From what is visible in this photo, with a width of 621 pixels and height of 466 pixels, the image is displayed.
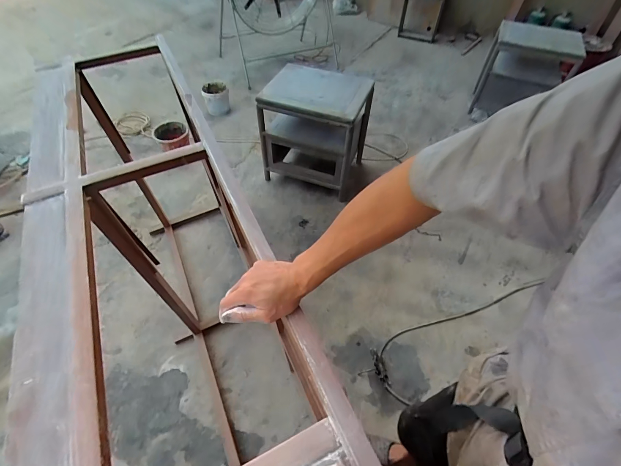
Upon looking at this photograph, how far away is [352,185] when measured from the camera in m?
1.742

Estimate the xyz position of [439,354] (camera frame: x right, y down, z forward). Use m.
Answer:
(0.531, 0.500, 1.311)

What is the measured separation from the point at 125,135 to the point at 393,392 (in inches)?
86.47

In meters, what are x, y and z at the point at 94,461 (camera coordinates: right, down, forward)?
(-0.265, 0.280, 0.393)

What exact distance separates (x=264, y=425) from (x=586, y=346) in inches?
45.81

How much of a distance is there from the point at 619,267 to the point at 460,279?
143.0cm

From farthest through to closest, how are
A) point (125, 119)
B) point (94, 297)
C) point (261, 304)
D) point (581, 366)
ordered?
point (125, 119) → point (94, 297) → point (261, 304) → point (581, 366)

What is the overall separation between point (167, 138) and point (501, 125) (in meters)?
2.006

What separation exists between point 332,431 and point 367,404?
0.886m

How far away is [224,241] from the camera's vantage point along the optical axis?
1.631 meters

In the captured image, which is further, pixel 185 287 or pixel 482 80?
pixel 482 80

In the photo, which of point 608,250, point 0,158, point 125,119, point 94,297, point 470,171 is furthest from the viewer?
point 125,119

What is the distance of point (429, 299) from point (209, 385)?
98.7cm

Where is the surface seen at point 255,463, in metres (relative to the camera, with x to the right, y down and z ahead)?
(-0.065, 0.275, 0.382)

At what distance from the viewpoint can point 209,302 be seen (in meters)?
1.433

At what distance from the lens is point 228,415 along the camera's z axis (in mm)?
1151

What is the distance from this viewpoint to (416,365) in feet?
4.209

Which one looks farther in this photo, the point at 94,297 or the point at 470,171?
the point at 94,297

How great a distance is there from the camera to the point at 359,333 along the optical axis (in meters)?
1.348

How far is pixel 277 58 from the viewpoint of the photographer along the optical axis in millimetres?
2599

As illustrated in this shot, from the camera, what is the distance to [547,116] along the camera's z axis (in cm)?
24.4

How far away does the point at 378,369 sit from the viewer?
1187 mm

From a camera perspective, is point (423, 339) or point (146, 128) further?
point (146, 128)
